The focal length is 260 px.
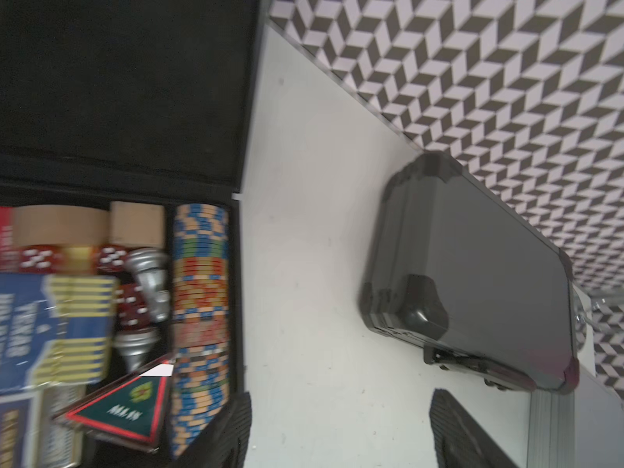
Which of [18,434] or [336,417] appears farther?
[336,417]

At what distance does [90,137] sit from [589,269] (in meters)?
0.966

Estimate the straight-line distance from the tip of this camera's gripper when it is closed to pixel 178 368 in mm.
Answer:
152

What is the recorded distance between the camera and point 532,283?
370mm

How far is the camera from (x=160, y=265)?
20.9 cm

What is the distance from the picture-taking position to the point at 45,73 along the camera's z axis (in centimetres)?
16.5

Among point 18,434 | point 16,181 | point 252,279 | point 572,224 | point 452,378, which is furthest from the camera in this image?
point 572,224

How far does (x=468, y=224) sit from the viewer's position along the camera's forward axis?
12.30 inches

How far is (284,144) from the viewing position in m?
0.347

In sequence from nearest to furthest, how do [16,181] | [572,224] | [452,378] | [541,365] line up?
[16,181]
[541,365]
[452,378]
[572,224]

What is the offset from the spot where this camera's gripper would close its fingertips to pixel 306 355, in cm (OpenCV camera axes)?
(-0.7, 7.5, 19.6)

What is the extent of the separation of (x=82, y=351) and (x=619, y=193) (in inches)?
29.14

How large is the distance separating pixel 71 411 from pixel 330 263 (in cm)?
25.6

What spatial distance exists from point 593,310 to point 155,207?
1058 mm

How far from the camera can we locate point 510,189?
0.502 m

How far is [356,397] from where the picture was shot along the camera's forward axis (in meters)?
0.309

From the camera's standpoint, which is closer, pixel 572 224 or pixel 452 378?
pixel 452 378

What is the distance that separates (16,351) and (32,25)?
177mm

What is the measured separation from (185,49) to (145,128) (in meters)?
0.062

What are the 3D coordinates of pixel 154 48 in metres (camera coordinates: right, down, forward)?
(-0.101, -0.111, 0.171)

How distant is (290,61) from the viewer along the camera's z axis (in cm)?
38.5

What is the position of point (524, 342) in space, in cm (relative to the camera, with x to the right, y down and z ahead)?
(26.6, 12.7, 32.2)

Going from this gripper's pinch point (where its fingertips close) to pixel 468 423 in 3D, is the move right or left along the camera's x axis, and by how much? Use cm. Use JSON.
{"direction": "right", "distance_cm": 4.2}

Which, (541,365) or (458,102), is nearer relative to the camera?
(541,365)

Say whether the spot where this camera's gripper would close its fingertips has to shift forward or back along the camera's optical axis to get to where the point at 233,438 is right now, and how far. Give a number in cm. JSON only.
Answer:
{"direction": "back", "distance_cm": 2.0}

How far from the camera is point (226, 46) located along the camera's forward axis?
179 mm

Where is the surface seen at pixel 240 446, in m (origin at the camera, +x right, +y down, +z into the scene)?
(-0.022, 0.062, 0.080)
